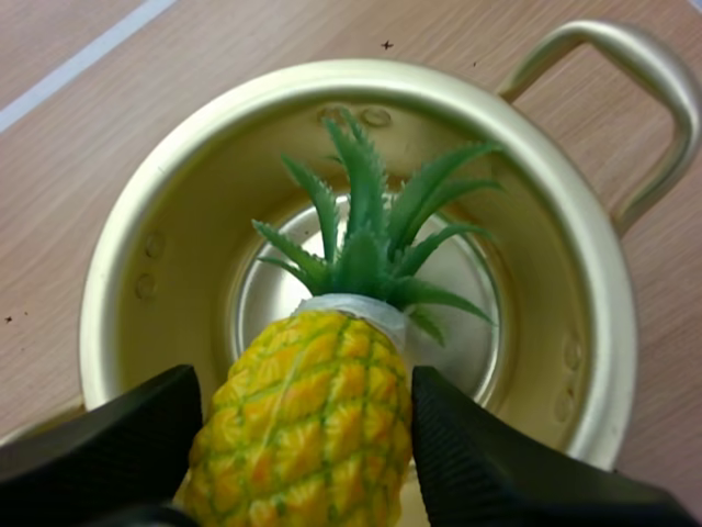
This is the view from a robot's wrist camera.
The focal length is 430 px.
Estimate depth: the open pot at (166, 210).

~15.0 centimetres

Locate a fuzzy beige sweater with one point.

Not in frame

